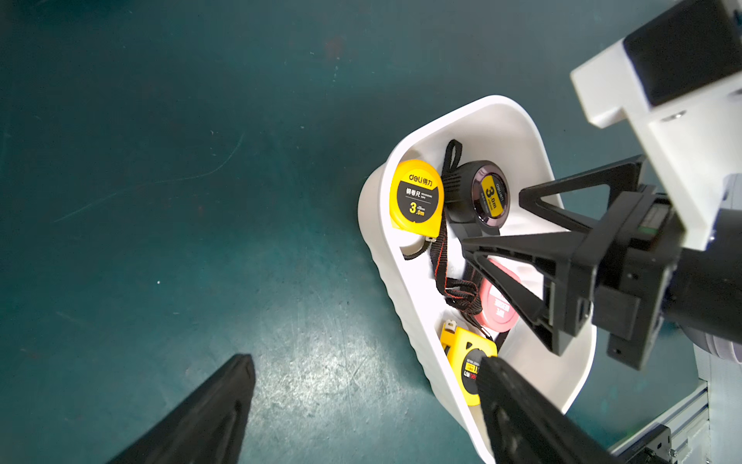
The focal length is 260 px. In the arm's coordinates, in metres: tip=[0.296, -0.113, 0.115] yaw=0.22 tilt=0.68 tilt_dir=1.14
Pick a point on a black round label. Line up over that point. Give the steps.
Black round label: pixel (416, 198)
Where the gripper would land: (305, 307)
Offset right in the image: about 0.077 m
Offset up in the image: about 0.074 m
Image right, in the arm's axes = (cos(yaw), sin(yaw)) = (cos(0.22), sin(0.22)) = (0.976, 0.218)
Image up, in the arm's axes = (-sin(yaw), cos(yaw)) = (-0.218, 0.976)
Move = offset right * image right + offset up * image up = 0.077 * (0.976, 0.218) + 0.074 * (-0.218, 0.976) = (0.059, 0.089) m
Goal = tip + move = (0.296, -0.113) + (0.059, 0.089) = (0.355, -0.024) m
Distance to move = sqrt(0.059^2 + 0.089^2) = 0.107 m
Lined up already (within 0.02 m)? 0.107 >= 0.02, so no
